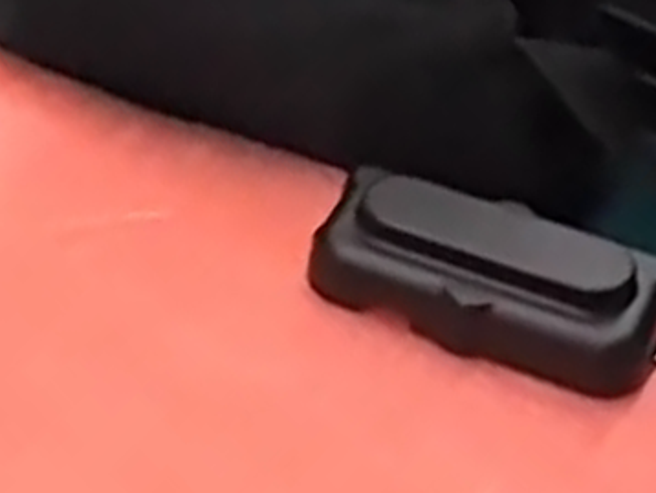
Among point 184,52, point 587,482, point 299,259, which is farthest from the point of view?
point 184,52

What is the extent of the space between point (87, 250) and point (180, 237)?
1.17 inches

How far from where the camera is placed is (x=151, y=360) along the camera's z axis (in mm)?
415

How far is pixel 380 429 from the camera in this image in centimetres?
40.6

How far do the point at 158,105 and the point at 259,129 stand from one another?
39mm

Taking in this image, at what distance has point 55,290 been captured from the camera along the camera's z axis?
1.404 feet

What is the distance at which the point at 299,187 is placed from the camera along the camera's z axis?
1.540 feet

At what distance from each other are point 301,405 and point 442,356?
0.149 feet

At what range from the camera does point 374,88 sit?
1.529ft

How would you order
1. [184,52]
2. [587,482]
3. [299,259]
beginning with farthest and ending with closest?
[184,52] → [299,259] → [587,482]

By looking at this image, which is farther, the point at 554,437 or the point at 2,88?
the point at 2,88

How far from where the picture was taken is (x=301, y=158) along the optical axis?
48.2 cm

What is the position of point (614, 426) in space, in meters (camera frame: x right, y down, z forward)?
(0.082, 0.051, 0.406)

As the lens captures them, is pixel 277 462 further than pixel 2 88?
No

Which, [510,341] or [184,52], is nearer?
[510,341]

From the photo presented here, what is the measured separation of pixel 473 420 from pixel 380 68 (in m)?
0.12

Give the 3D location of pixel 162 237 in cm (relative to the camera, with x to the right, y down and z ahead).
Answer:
(-5.3, -0.3, 44.4)

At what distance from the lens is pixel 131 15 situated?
0.49 m

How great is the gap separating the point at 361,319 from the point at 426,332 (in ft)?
0.07

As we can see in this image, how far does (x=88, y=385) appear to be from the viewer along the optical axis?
408mm

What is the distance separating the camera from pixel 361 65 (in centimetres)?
46.4

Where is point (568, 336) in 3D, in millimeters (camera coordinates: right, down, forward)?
(69, 26, 410)

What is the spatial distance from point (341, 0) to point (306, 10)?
0.48 inches
